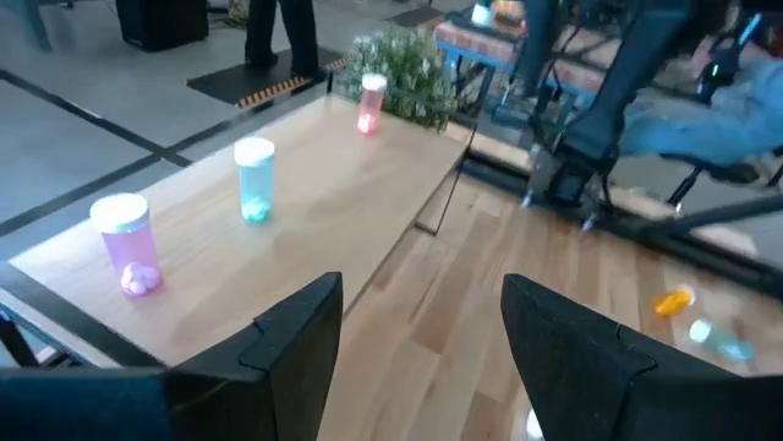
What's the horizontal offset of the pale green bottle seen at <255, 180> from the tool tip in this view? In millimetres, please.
112 mm to the left
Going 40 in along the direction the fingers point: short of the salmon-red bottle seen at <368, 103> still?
No
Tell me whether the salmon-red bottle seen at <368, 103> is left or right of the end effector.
Left
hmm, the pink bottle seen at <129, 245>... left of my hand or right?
Left
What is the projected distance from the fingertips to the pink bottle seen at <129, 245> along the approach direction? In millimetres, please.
105 mm
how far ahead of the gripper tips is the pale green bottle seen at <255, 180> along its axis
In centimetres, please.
18.4 cm
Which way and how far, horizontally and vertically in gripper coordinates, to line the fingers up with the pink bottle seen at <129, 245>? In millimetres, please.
159 mm to the left / 31 mm down
